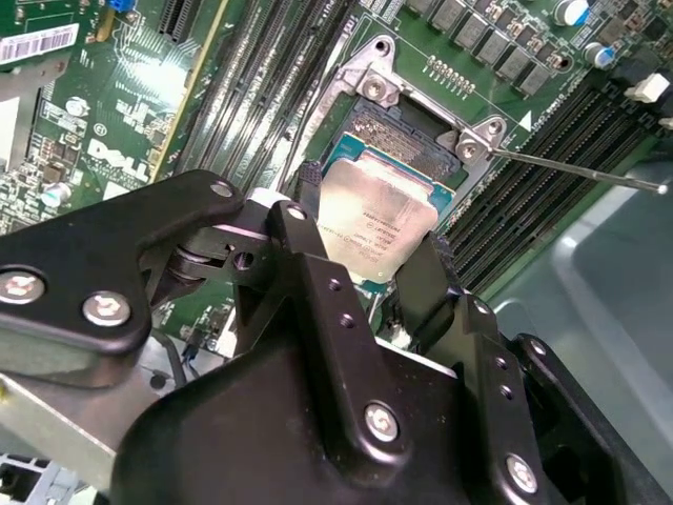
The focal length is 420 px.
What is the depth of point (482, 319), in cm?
11.6
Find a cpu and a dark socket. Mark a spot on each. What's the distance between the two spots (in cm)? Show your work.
Cpu: pixel (381, 223), depth: about 14.6 cm
Dark socket: pixel (400, 126), depth: about 16.7 cm
Difference in the image plane: about 4.1 cm
Depth difference = 16.7 - 14.6 = 2.1 cm
Straight-line distance = sqrt(difference in the image plane^2 + depth difference^2) = sqrt(4.1^2 + 2.1^2) = 4.6 cm
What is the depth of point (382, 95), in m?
0.157
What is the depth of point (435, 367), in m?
0.092
